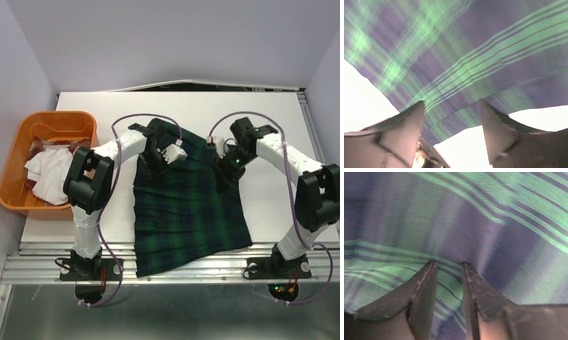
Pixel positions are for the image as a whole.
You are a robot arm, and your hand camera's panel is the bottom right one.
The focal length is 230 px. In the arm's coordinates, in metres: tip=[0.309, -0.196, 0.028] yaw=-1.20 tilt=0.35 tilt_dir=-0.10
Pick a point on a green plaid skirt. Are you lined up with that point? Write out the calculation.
Green plaid skirt: pixel (513, 187)
Spot straight below the gripper: (448, 266)
Gap right in the picture: about 0.041 m
Gap up in the picture: about 0.050 m
Picture right, in the arm's axes = (cos(yaw), sin(yaw)) = (cos(-1.20), sin(-1.20)) = (0.362, -0.932)
Picture up, in the arm's axes = (-sin(yaw), cos(yaw)) = (0.932, 0.362)
Move = gap right * picture right + gap up * picture up = 0.041 * (0.362, -0.932) + 0.050 * (0.932, 0.362) = (0.061, -0.020) m
Target = tip + move = (0.309, -0.196) + (0.061, -0.020) = (0.370, -0.216) m
Length of the move = sqrt(0.061^2 + (-0.020)^2) = 0.064 m
Lined up (within 0.02 m)? 0.064 >= 0.02, so no
